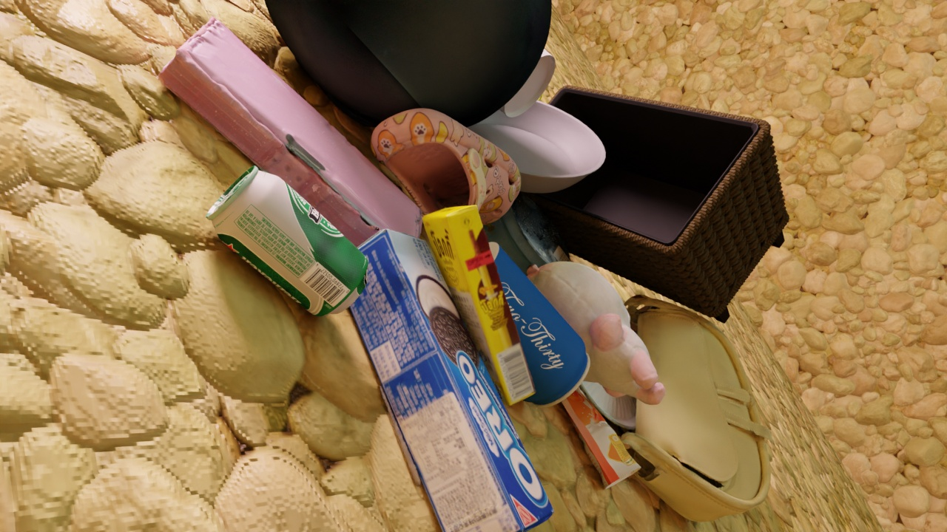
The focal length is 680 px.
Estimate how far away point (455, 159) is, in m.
0.593
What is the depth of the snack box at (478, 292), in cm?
51.2
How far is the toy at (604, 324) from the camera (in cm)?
67.8
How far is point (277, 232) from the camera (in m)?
0.406
